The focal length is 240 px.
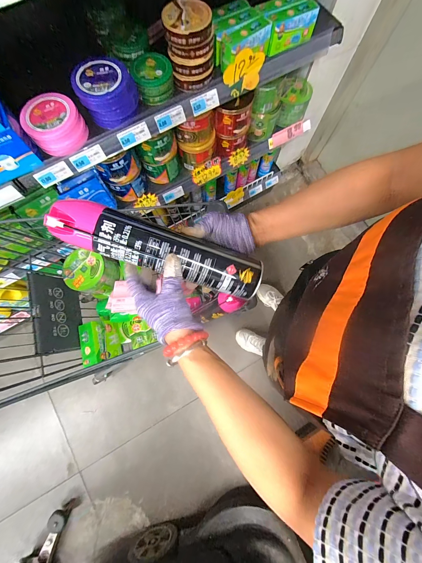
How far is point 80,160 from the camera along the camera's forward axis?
60.1cm

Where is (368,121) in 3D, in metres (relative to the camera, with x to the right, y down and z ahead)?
(0.801, -0.814, 1.210)

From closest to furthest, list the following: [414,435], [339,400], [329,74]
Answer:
[414,435]
[339,400]
[329,74]

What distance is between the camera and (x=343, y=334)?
0.203 metres

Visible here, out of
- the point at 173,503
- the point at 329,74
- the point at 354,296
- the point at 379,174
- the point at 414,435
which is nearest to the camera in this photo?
the point at 414,435

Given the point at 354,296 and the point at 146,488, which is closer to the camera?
the point at 354,296

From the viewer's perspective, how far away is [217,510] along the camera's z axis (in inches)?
43.66

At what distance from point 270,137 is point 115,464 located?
1.598m

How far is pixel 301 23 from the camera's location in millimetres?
605

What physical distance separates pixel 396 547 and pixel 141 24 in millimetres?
1053

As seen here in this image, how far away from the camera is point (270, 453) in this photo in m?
0.248

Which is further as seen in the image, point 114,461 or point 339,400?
point 114,461

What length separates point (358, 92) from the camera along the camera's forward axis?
1.085 meters

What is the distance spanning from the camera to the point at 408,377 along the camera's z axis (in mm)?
154

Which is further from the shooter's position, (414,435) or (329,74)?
(329,74)

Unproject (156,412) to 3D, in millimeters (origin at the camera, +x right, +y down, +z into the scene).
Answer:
(-271, 644, 1175)

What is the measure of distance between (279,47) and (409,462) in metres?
0.876

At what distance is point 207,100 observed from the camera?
0.645 m

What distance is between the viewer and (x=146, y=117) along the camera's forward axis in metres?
0.606

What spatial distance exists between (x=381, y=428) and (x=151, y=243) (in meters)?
0.294

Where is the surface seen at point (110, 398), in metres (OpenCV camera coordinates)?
(-0.508, 0.587, 1.196)

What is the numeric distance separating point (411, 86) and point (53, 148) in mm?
1479

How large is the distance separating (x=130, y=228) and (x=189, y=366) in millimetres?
191
